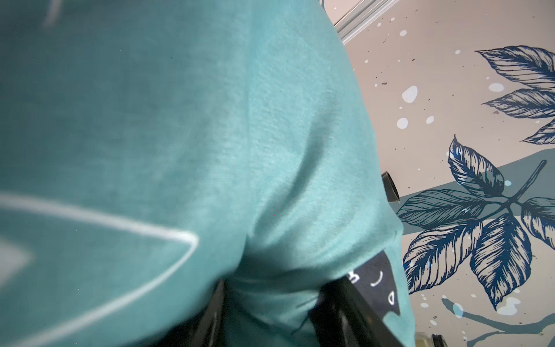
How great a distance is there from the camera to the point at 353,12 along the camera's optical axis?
0.484 meters

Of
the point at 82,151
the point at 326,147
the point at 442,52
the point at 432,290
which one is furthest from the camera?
the point at 432,290

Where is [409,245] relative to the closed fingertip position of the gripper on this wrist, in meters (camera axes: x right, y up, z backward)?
(0.324, -0.121, -0.377)

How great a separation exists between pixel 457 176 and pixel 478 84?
0.574ft

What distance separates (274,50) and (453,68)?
52.8 cm

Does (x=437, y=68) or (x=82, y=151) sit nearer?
(x=82, y=151)

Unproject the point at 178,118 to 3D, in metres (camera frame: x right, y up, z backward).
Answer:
(-0.024, 0.012, -0.048)

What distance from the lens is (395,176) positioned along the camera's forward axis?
47.8 cm

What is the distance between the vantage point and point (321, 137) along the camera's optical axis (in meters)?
0.075

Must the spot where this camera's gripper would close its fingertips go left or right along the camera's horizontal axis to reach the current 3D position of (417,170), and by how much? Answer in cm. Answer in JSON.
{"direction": "right", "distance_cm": 32.9}

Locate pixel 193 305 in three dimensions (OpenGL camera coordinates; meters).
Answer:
(-0.028, -0.043, -0.066)

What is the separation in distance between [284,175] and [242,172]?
0.016m

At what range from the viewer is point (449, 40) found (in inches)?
15.95

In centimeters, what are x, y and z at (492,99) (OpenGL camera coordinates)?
(41.8, 12.9, -37.3)

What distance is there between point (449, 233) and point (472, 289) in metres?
0.112

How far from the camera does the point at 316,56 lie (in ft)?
0.250

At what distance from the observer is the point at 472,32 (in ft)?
1.260

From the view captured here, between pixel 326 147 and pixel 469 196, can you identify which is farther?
pixel 469 196

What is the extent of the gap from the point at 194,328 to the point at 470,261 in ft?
1.883

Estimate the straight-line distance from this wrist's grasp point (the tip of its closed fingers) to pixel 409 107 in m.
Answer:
0.509

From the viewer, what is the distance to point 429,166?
0.438m

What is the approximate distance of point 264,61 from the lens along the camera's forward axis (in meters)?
0.060

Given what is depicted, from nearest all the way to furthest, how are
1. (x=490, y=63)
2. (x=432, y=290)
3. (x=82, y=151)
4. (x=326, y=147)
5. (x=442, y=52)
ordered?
(x=82, y=151) → (x=326, y=147) → (x=490, y=63) → (x=442, y=52) → (x=432, y=290)

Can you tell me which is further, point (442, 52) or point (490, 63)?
point (442, 52)

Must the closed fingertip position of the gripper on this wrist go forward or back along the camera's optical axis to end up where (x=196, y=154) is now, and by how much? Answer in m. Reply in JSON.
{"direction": "back", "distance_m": 0.046}

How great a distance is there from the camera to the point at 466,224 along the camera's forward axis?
409 millimetres

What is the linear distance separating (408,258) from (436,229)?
3.71 inches
